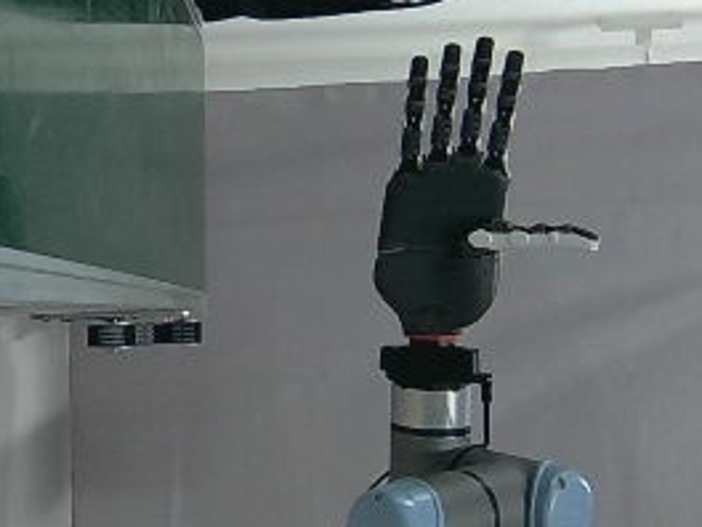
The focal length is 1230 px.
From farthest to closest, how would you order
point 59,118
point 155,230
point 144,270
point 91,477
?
1. point 91,477
2. point 155,230
3. point 144,270
4. point 59,118

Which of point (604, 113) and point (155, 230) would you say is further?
point (604, 113)

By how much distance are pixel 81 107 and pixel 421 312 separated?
625 mm

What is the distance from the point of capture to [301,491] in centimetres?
152.2

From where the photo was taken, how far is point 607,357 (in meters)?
1.513

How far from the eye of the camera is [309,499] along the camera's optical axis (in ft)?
4.992

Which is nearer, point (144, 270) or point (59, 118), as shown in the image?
point (59, 118)

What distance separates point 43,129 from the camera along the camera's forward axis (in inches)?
19.25

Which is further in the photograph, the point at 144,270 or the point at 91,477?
the point at 91,477

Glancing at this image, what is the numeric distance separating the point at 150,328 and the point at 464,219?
32.0cm

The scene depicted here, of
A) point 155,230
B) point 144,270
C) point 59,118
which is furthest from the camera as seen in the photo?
point 155,230

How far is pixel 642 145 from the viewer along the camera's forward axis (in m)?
1.520

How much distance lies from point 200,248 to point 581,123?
55.7 centimetres

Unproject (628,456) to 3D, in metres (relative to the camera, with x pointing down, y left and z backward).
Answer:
(0.226, -0.321, -1.508)

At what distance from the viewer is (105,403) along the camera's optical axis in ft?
4.996

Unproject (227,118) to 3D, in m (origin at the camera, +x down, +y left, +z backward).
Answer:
(-0.182, 0.154, -1.532)

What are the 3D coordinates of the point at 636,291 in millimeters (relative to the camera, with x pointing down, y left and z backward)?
(33, -331, -1516)

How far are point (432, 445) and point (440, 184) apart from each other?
0.780 ft

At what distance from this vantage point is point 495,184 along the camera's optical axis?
1136 millimetres

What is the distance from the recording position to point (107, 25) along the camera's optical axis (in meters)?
0.663

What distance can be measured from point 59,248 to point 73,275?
0.034 metres

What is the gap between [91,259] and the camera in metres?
0.609

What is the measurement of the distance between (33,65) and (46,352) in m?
0.958
